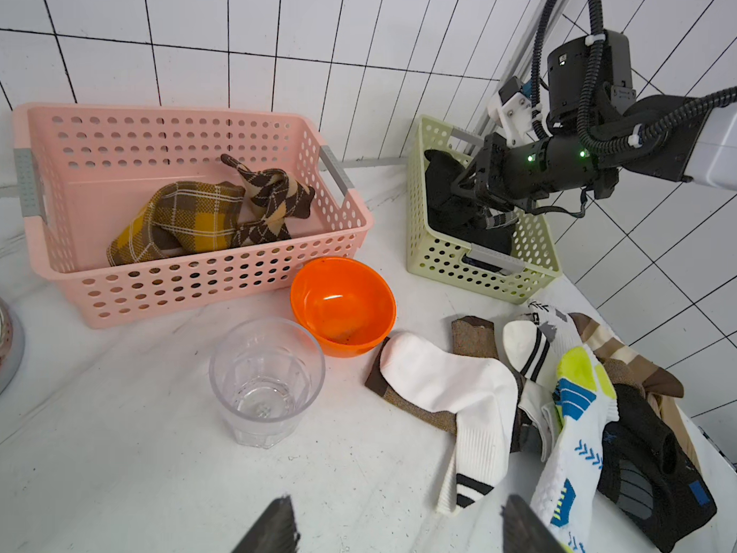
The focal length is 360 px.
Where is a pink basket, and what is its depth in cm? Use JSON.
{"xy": [95, 156], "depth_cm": 39.6}
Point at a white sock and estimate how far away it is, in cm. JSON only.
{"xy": [469, 387], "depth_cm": 38.2}
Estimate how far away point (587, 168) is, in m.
0.353
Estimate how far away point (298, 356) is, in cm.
31.5
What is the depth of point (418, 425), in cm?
38.3
